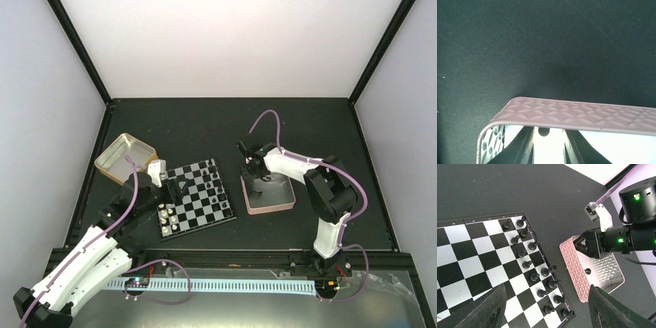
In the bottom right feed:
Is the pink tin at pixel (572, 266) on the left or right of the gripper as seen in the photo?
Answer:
right
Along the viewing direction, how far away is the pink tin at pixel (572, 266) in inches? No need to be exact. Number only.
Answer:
14
